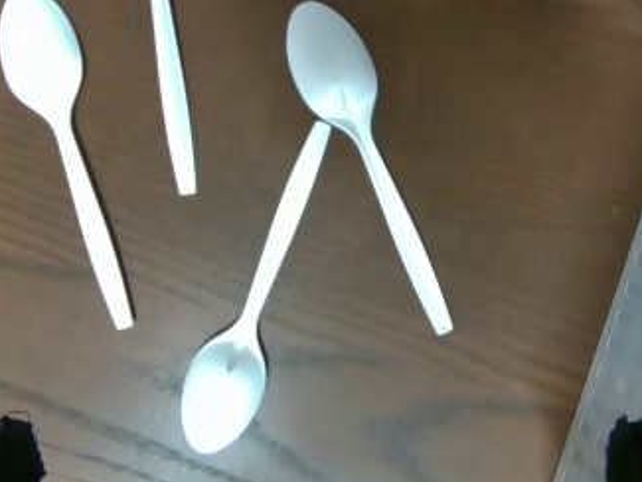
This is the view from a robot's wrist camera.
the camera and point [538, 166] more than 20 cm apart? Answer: yes
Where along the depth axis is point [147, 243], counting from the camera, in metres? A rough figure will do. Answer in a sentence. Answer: From the viewpoint of this photo, point [147, 243] is 0.30 m away.
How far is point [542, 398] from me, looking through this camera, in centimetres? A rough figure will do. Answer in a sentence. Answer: The distance between the lens and point [542, 398] is 31 cm.
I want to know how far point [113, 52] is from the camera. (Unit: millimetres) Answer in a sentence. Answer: Point [113, 52] appears at a camera distance of 298 mm.
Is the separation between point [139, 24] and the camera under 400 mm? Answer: yes
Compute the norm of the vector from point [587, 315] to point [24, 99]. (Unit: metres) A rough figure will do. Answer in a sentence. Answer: The direct distance between point [587, 315] and point [24, 99] works out to 0.29 m.
